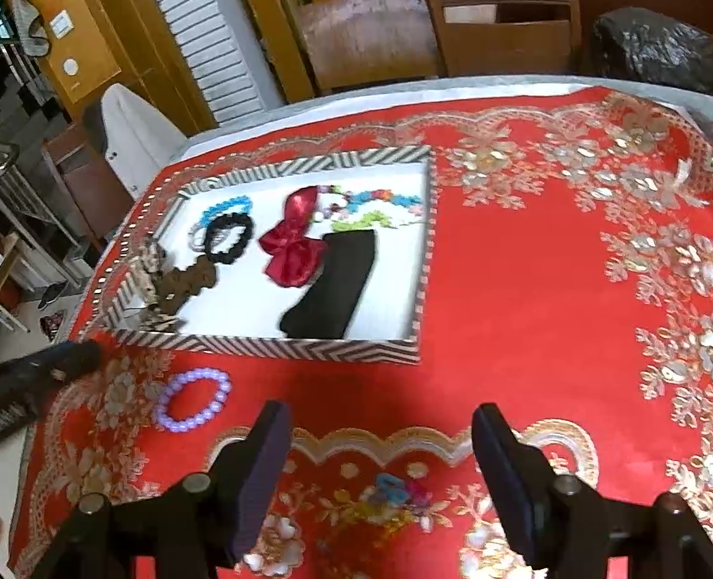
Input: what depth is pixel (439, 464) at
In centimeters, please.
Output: 21.8
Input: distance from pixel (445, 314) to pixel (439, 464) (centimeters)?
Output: 11.5
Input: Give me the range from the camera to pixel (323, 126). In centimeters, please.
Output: 53.3
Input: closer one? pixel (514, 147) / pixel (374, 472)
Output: pixel (374, 472)
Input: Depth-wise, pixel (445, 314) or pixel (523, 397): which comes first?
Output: pixel (523, 397)
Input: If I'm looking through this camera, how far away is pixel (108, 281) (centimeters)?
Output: 45.2
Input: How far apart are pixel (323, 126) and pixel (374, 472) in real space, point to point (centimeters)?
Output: 48.1
